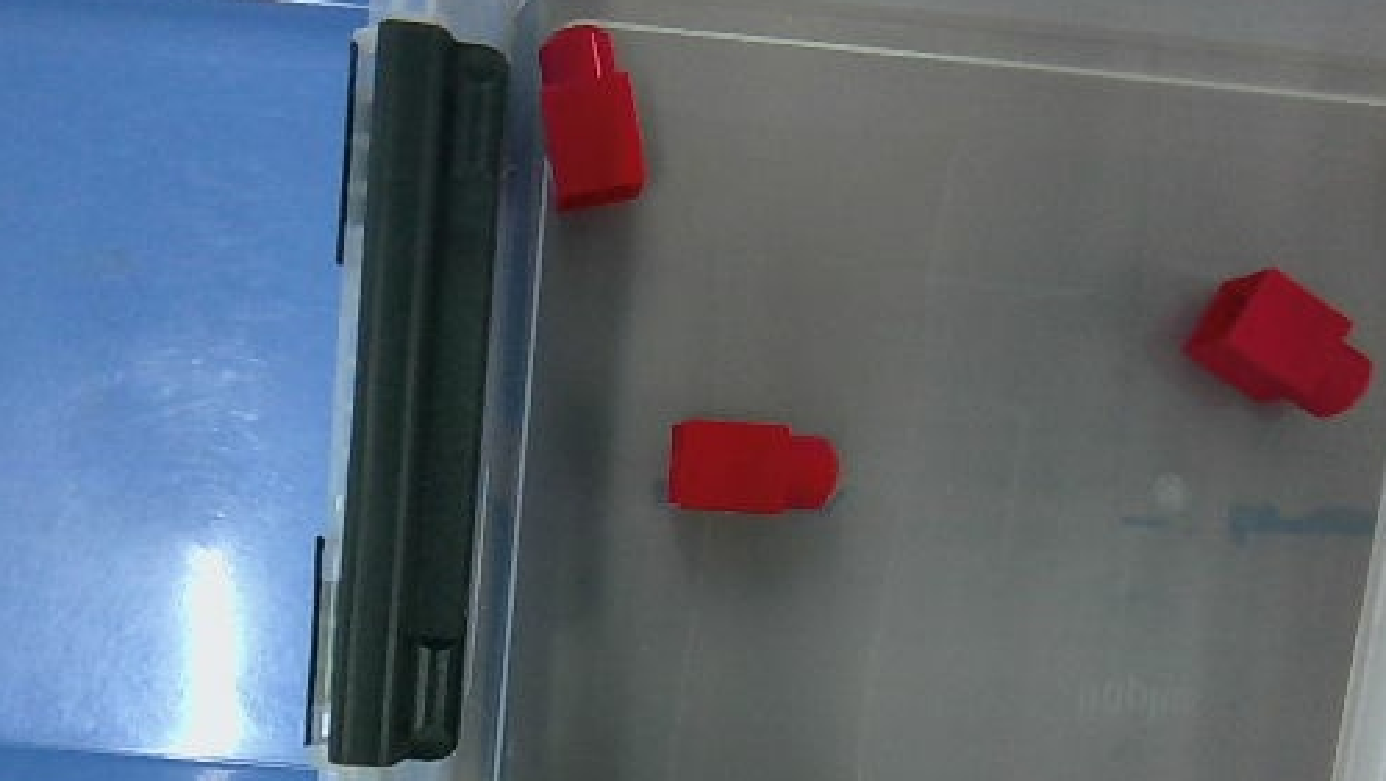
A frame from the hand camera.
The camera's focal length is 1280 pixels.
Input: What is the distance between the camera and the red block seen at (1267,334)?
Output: Estimated at 46.4 cm.
